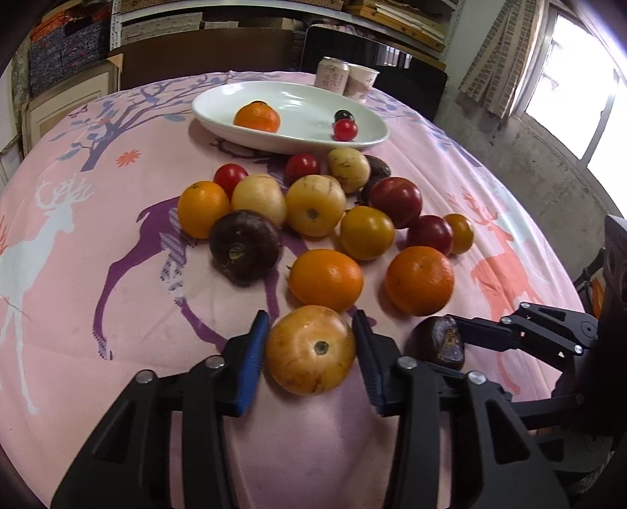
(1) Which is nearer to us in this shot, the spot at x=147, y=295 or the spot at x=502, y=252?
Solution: The spot at x=147, y=295.
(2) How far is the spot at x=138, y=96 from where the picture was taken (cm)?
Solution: 31.1 centimeters.
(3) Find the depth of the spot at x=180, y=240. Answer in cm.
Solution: 15.1 centimeters.
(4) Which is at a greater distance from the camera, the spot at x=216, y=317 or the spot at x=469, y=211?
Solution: The spot at x=469, y=211.
